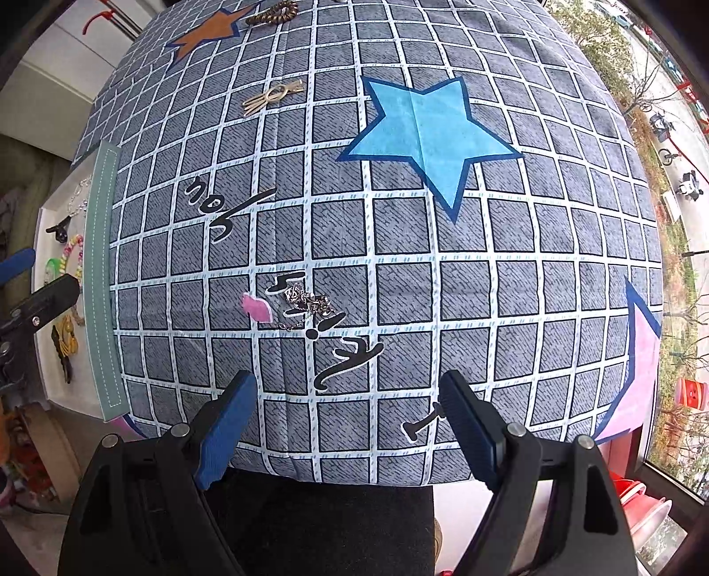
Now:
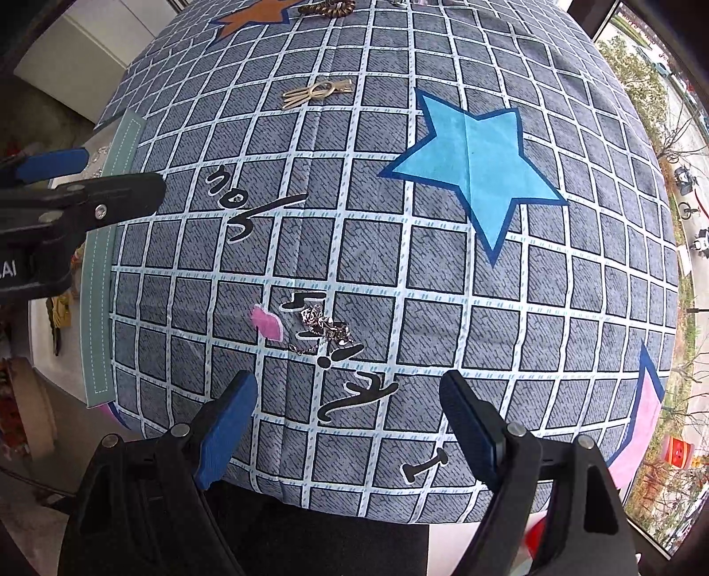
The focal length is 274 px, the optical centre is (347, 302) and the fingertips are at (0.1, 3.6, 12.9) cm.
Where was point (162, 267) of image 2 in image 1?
[157, 277]
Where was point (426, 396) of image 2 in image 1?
[411, 352]
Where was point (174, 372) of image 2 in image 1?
[181, 371]
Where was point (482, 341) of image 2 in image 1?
[456, 293]
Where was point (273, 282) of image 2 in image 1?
[257, 270]
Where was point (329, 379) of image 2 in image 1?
[318, 349]
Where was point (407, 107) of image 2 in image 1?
[356, 95]
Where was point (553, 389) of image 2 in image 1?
[538, 332]
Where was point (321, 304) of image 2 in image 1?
[302, 282]
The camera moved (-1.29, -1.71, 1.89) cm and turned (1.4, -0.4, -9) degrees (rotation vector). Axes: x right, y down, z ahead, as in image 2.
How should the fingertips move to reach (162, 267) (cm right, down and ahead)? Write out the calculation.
Match in image 1: (157, 277)
Lens distortion: too large to triangulate
Estimated depth ~ 20.4 cm
Right of the camera ~ -16.6 cm
Down from the camera ~ -3.2 cm
Offset = (right, down, depth) - fingertips = (-16.6, -3.2, 20.4) - (0.1, 3.6, 12.9) = (-16.7, -6.8, 7.5) cm
Between the fingers? no
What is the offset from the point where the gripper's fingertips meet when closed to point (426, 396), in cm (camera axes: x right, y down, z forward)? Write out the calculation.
Match in image 1: (411, 352)
Lens distortion: too large to triangulate
Estimated depth ~ 18.5 cm
Right of the camera ~ 5.7 cm
Down from the camera ~ 6.8 cm
Offset = (right, down, depth) - fingertips = (5.7, 6.8, 18.5) - (0.1, 3.6, 12.9) = (5.6, 3.2, 5.6) cm
Between the fingers? no
